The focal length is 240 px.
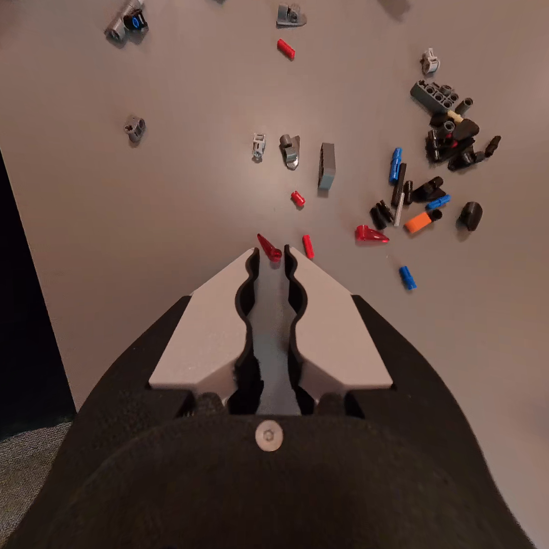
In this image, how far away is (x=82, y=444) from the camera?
51 millimetres

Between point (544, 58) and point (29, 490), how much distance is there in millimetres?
1517

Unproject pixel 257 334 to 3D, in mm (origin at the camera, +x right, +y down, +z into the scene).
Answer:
(-11, 38, 150)

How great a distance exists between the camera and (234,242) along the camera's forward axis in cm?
15.7

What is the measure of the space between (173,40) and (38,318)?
26.8 cm

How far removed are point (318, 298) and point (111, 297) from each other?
0.432ft

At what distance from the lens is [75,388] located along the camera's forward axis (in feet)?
0.459

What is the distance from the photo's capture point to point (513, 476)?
14.7 cm

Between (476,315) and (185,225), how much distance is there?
20.2cm

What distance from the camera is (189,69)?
171 mm

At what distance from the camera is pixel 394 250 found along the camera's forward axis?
0.162 meters

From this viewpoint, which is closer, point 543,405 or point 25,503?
point 543,405

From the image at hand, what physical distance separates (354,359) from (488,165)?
7.79 inches

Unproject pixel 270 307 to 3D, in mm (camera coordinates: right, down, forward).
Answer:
(-3, 22, 152)

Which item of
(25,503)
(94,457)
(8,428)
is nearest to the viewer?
(94,457)

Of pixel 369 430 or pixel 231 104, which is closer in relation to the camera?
pixel 369 430

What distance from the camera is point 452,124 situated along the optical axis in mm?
168

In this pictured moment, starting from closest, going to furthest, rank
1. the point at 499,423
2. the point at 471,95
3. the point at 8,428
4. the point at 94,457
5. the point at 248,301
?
the point at 94,457, the point at 248,301, the point at 499,423, the point at 471,95, the point at 8,428

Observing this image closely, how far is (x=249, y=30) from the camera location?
17.8 centimetres

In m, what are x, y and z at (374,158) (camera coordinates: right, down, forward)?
(0.071, -0.084, 0.170)

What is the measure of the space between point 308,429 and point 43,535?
0.048 meters

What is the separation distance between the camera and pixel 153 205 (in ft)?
0.514
